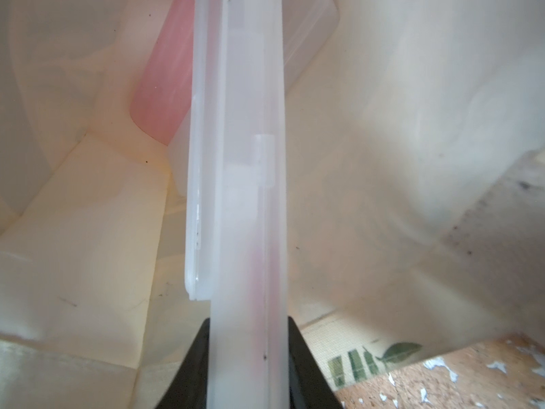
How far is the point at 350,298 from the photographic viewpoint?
0.163 meters

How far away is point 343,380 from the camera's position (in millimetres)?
161

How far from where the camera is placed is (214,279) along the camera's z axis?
82 millimetres

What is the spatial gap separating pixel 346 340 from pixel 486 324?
73 mm

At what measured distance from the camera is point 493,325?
123 mm

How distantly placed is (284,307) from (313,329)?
108 mm

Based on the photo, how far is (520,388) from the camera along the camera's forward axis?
0.383ft

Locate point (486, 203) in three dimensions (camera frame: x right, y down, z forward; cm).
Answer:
(10.5, 0.0, 12.5)

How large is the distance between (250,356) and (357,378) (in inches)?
4.54

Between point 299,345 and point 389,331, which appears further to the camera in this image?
point 389,331

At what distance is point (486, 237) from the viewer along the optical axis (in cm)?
12.5

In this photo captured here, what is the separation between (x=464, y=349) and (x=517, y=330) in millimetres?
23

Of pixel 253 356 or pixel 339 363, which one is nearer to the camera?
pixel 253 356

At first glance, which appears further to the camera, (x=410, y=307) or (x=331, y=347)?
(x=331, y=347)

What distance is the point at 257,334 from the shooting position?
0.261ft

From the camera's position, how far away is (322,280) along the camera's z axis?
175mm

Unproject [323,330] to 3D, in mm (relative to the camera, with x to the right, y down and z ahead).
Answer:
(35, 85, 172)
